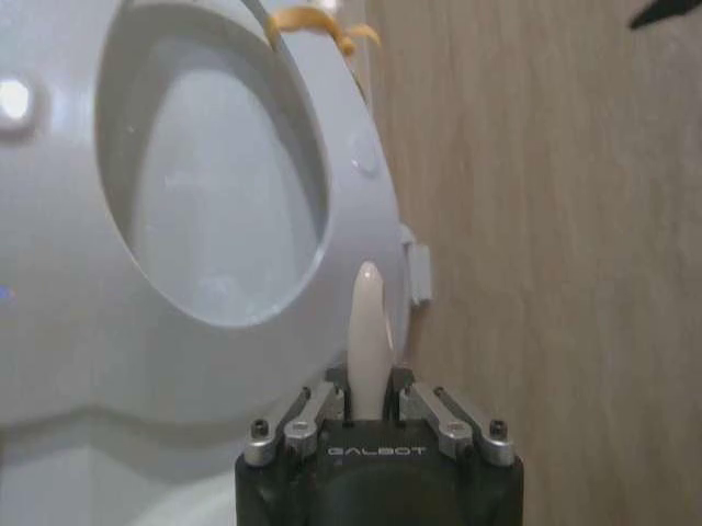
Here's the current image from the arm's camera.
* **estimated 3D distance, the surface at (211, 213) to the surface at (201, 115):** 9.0 centimeters
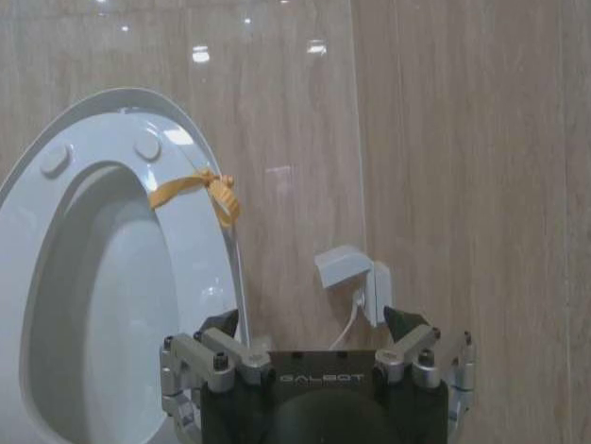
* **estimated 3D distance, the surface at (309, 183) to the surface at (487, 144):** 43.3 centimeters
